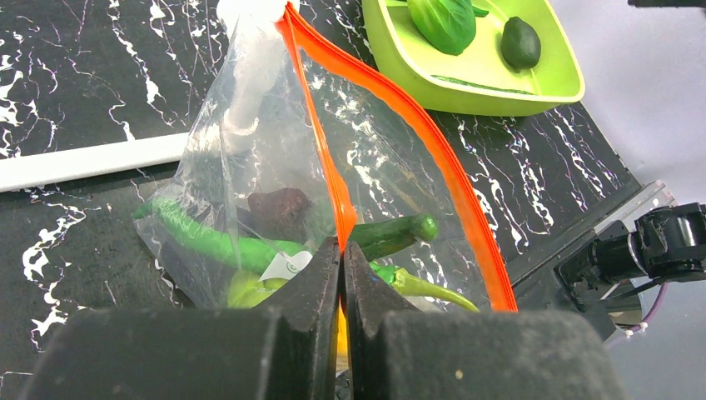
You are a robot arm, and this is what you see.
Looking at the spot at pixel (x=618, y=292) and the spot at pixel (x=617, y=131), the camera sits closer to the spot at pixel (x=618, y=292).
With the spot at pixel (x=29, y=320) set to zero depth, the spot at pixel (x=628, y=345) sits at 23.1 cm.
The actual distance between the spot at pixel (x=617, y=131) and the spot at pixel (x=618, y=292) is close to 34.9 cm.
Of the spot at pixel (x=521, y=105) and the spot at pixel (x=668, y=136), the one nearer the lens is the spot at pixel (x=521, y=105).
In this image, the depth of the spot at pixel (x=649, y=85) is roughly 64.4 cm.
